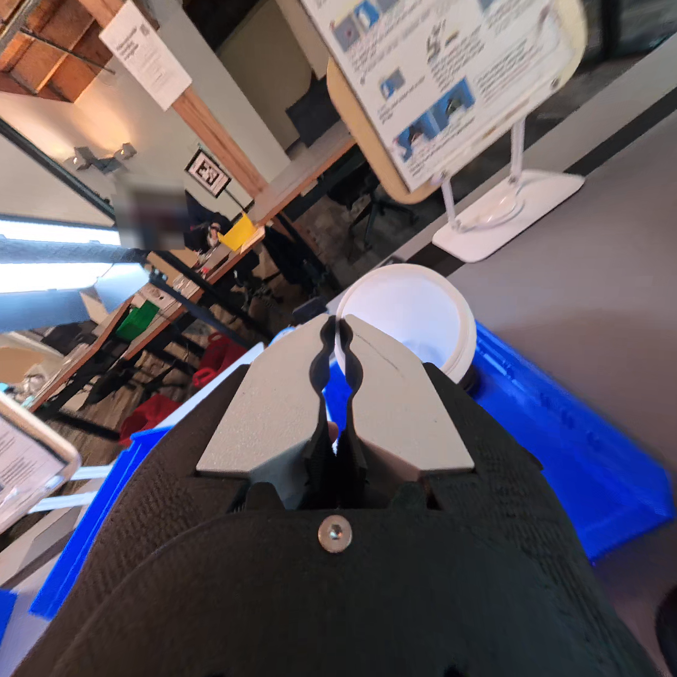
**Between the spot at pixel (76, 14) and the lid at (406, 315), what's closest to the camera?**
lid at (406, 315)

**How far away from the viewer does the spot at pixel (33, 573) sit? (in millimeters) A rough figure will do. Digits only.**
743

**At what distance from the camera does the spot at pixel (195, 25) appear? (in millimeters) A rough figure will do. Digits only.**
4714

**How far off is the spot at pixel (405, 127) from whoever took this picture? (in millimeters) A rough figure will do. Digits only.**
423

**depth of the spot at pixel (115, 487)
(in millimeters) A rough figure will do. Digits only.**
560

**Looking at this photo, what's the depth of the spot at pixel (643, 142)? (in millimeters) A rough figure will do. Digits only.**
461

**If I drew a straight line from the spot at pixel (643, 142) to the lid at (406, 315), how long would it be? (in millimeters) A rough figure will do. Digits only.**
638

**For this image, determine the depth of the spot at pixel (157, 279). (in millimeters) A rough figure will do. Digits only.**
687

